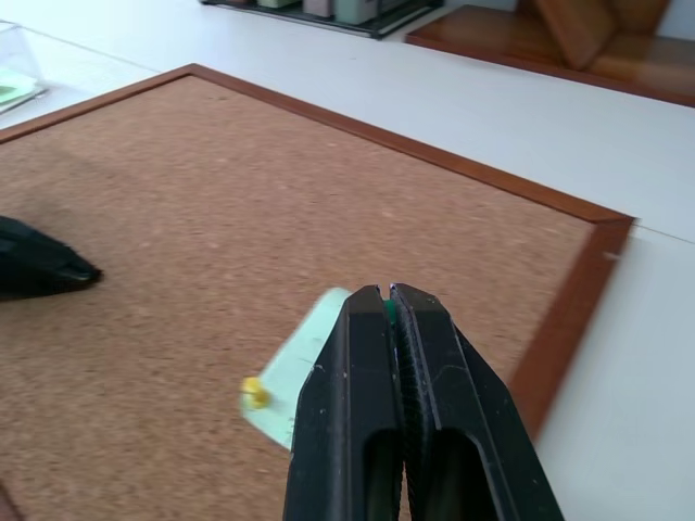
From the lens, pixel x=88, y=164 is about 11.1 inches away.
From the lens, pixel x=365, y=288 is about 3.8 inches away.
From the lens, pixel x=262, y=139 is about 12.0 inches away.
